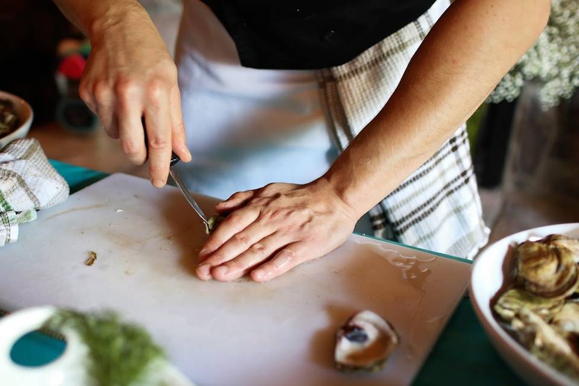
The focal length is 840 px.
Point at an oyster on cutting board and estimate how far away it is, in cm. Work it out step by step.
Location: (364, 342)
Opposite edges: (335, 365), (389, 323)
Span in pixels = sqrt((389 - 335)**2 + (365 - 323)**2) = 68 px
Actual span ~ 7.0 cm
Depth = focal length * actual span / span in pixels = 840 * 7.0 / 68 = 86.5 cm
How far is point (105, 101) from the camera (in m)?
0.991
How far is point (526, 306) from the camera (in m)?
0.832
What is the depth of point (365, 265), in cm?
98.4
